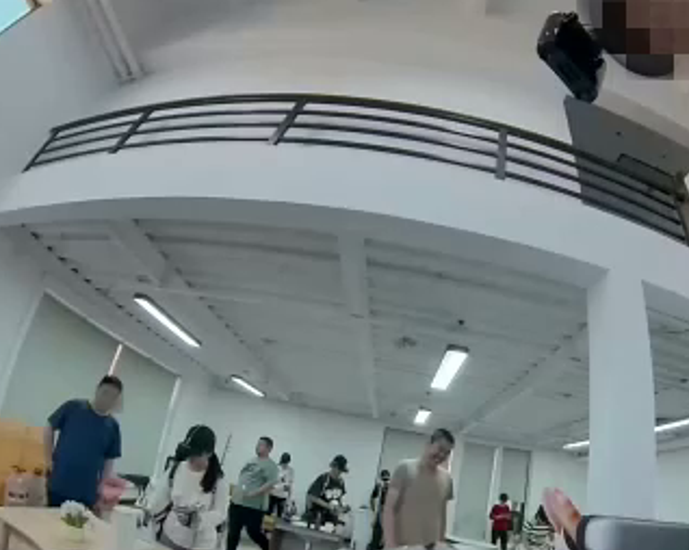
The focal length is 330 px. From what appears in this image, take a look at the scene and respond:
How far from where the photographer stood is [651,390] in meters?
0.990

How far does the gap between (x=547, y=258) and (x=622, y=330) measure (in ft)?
1.736

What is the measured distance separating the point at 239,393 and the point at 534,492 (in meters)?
5.283

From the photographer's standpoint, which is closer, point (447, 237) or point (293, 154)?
point (447, 237)

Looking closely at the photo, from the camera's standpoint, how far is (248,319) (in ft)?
12.641

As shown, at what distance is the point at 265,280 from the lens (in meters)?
3.032

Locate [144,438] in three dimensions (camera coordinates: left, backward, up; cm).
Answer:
(353.1, -485.1, -248.5)

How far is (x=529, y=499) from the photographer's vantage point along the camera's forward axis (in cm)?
358.3

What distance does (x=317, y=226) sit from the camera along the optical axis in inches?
73.50

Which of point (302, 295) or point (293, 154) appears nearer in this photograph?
point (293, 154)

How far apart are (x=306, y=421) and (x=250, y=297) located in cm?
288.6

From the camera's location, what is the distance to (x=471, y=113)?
2.607m

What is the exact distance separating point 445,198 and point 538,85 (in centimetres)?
248.2

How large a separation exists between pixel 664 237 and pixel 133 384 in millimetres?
6594

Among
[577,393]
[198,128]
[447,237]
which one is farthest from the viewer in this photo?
[577,393]

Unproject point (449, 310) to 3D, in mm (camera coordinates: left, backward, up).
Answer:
(-861, -2612, -273)

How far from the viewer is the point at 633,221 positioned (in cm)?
180.6

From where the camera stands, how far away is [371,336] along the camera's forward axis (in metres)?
3.244

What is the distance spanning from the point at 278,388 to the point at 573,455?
510.4cm

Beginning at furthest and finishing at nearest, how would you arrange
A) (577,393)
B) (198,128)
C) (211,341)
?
1. (211,341)
2. (577,393)
3. (198,128)

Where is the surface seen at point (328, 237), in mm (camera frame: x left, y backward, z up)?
(112, -2337, 260)

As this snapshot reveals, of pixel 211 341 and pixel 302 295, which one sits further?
pixel 211 341

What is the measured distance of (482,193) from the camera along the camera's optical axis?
1.701 metres
